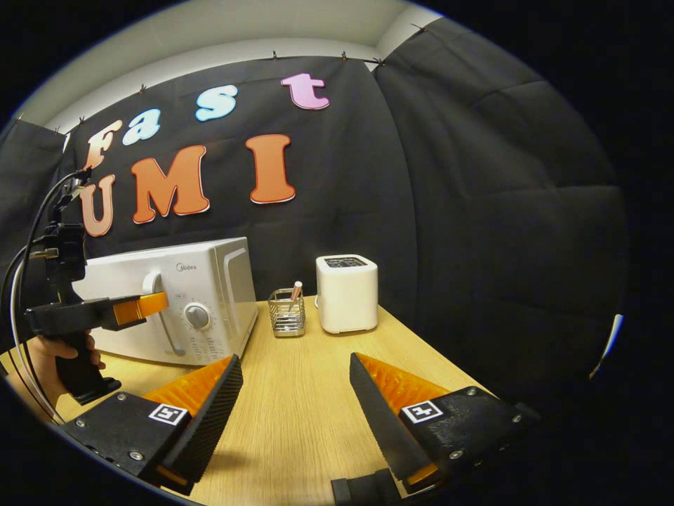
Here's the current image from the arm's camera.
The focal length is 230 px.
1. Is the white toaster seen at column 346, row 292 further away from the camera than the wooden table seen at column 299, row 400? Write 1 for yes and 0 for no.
1
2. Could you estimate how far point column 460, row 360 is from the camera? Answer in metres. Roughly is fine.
I'd estimate 0.69 metres.
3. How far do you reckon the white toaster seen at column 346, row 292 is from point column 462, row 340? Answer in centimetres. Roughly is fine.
approx 59 centimetres
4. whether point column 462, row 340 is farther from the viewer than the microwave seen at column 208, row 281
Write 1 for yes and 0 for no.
1
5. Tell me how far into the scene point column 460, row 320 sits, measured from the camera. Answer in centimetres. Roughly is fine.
It's 71 centimetres away.
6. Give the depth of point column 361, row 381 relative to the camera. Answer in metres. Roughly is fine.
It's 0.12 metres away.
